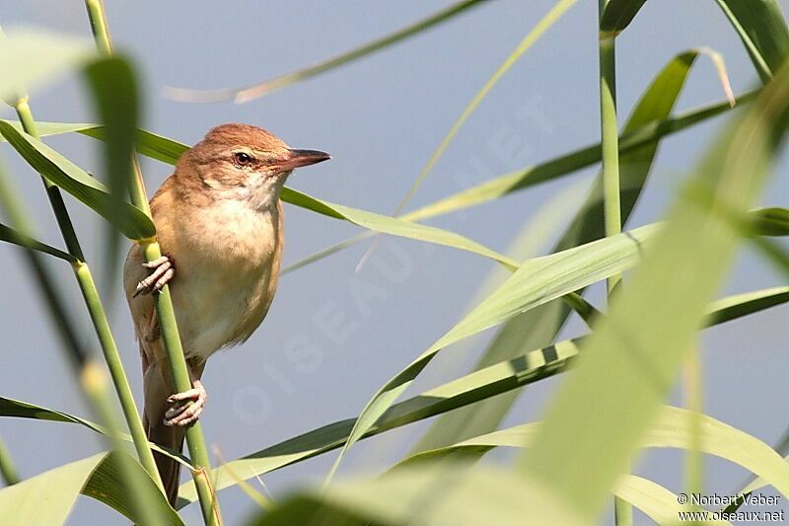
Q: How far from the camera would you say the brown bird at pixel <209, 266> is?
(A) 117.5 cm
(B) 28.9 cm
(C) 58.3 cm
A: (C) 58.3 cm
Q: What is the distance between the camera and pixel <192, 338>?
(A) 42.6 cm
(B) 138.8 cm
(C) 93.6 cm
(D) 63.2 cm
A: (D) 63.2 cm
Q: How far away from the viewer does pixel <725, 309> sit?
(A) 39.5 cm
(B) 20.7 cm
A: (A) 39.5 cm
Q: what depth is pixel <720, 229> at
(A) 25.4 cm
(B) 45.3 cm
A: (A) 25.4 cm
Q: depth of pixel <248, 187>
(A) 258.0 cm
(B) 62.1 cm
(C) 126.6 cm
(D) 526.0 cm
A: (B) 62.1 cm
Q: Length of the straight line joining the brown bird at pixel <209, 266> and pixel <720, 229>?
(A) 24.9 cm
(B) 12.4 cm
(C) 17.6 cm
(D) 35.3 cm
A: (D) 35.3 cm
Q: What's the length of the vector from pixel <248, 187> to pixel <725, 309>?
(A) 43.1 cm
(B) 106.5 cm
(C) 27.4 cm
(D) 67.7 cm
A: (C) 27.4 cm
